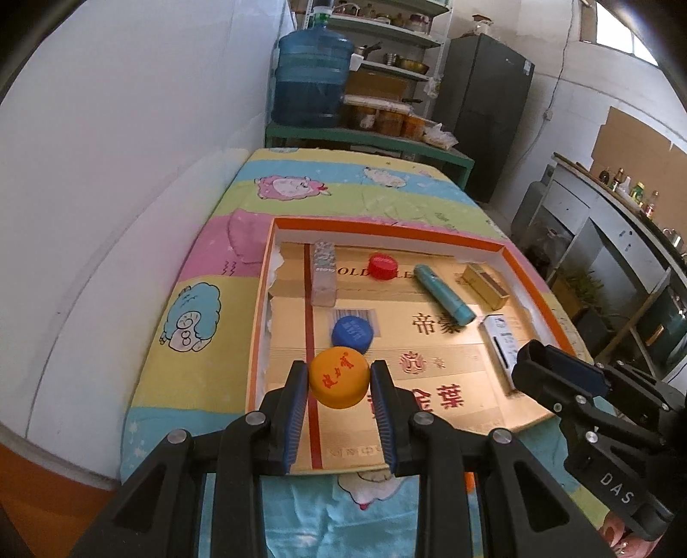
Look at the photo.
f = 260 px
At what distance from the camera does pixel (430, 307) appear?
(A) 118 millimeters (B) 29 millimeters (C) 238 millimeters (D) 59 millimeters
(C) 238 millimeters

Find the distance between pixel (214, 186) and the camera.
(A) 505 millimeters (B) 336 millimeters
(B) 336 millimeters

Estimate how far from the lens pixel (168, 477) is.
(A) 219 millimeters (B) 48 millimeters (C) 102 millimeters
(B) 48 millimeters

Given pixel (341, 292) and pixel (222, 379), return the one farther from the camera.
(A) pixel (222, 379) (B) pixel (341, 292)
(B) pixel (341, 292)

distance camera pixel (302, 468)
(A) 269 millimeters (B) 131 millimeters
(B) 131 millimeters

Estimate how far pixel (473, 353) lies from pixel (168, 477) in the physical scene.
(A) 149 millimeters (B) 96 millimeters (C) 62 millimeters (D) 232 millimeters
(D) 232 millimeters

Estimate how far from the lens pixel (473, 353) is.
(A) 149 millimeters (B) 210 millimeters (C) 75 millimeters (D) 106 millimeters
(B) 210 millimeters

